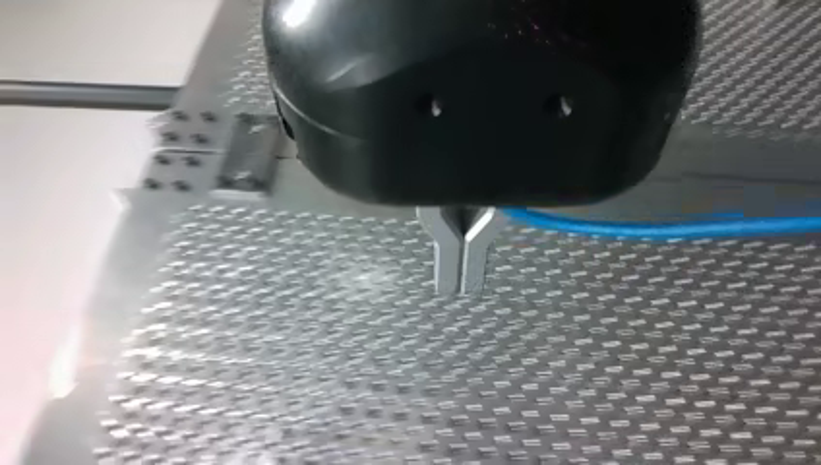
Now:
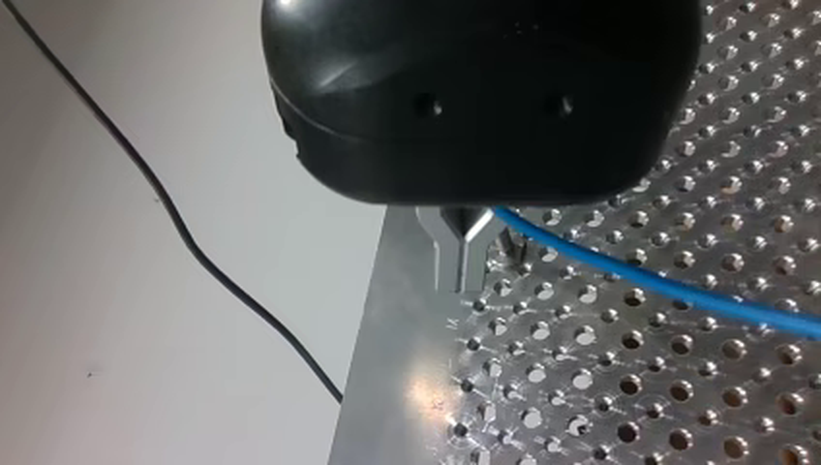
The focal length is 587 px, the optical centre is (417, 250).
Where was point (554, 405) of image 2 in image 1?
out of view
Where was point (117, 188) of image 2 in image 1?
out of view
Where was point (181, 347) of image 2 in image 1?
out of view
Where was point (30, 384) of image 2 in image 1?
out of view
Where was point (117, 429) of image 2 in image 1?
out of view
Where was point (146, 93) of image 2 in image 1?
out of view
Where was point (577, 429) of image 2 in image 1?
out of view
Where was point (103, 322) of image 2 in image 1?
out of view
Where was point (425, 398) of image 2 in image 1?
out of view
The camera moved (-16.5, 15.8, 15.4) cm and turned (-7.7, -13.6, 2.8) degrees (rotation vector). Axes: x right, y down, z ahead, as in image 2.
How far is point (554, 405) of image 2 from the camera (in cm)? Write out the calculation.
Match in image 1: out of view, so can't triangulate
Depth by eye ≈ 26.0 cm
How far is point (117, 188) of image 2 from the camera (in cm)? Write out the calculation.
Match in image 1: out of view, so can't triangulate
Depth by eye ≈ 137.3 cm
